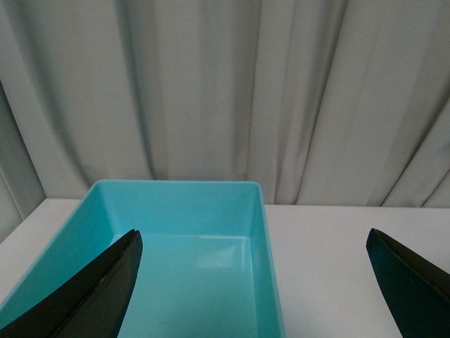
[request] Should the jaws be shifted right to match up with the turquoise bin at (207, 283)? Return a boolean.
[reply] False
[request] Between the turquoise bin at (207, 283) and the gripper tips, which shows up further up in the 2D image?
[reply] The gripper tips are further up in the 2D image.
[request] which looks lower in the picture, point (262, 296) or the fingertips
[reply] In the picture, point (262, 296) appears lower than the fingertips.
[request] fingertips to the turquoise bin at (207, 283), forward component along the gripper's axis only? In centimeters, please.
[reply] Around 17.6 cm forward.
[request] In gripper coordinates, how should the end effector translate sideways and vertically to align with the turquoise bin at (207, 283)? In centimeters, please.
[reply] It's 3.3 cm left and 24.9 cm down in the gripper's frame.
